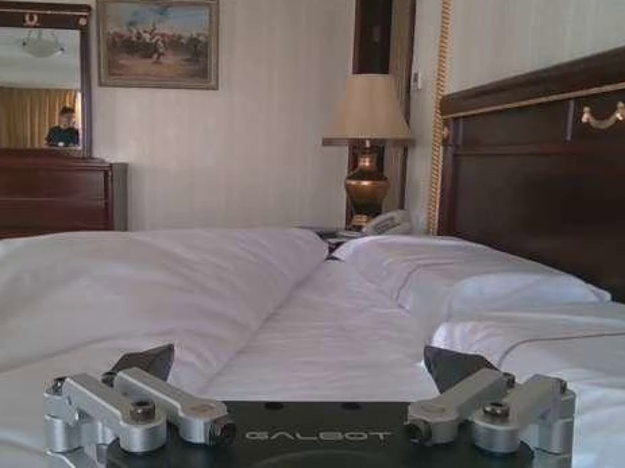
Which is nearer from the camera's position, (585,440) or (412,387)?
(585,440)

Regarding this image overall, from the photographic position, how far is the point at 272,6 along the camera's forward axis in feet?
11.557

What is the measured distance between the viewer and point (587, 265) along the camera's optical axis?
1286mm

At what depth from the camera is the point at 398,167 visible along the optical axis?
2.689 m

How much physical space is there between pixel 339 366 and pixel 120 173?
276.9 cm

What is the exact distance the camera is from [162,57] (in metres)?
3.438

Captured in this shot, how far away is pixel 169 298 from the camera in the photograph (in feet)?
2.394

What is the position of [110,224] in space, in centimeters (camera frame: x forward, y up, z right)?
(310.3, 5.7, -121.9)

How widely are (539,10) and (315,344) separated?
1.188 metres

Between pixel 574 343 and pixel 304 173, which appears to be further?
pixel 304 173

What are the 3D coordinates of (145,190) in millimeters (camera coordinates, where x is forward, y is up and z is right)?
(3544, 295, -1145)

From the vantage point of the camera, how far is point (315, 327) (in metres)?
1.154

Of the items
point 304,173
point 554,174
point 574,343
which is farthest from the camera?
point 304,173

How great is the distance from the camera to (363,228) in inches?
88.43

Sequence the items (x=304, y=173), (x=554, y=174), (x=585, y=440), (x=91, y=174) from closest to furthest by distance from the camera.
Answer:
(x=585, y=440), (x=554, y=174), (x=91, y=174), (x=304, y=173)

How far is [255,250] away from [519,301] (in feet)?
1.930

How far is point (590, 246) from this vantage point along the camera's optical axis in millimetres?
1276

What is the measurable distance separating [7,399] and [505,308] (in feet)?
3.298

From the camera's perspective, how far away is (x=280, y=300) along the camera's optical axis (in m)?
1.196

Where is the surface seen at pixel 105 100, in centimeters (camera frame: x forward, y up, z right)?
(341.8, 88.9, -137.3)

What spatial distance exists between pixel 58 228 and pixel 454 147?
2318 mm

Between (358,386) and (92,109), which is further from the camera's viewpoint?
(92,109)

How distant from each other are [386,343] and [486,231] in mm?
832
